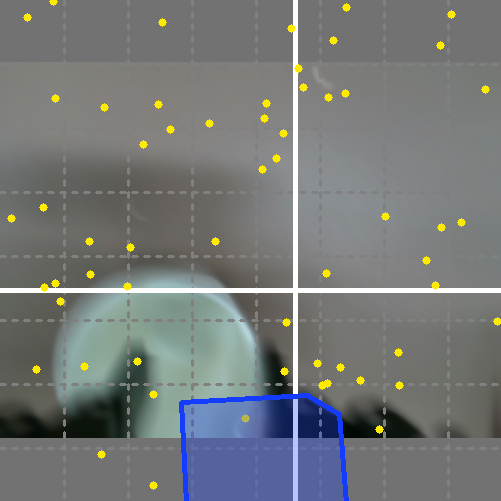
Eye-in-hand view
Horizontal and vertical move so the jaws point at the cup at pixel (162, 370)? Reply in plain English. 2.5 cm left and 2.4 cm down in the gripper's own frame.
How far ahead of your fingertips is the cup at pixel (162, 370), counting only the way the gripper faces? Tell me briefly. About 4.4 cm, forward only.
